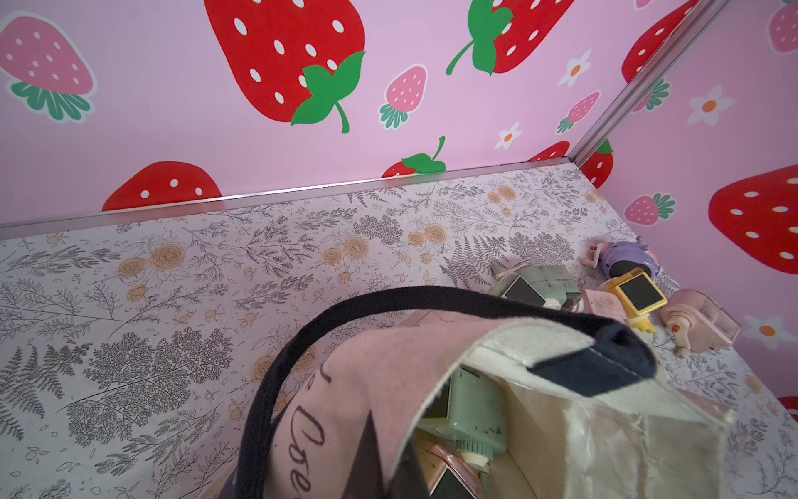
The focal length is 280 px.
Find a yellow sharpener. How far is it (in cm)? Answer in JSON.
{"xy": [633, 286], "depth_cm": 42.7}
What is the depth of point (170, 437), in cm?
28.5
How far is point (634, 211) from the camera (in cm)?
66.2
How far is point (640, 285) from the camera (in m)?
0.425
